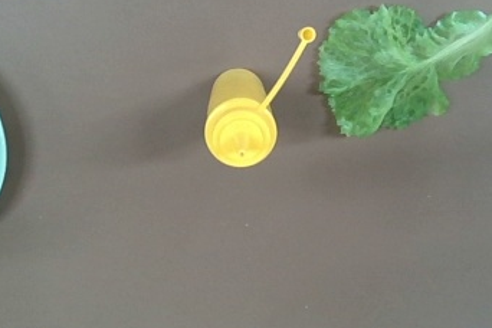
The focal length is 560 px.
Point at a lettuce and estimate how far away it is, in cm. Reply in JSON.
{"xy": [384, 64], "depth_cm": 47.9}
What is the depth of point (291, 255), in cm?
55.0
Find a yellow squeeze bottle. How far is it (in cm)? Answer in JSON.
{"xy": [240, 131], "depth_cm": 35.8}
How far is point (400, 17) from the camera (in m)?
0.486
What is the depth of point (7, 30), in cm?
47.9
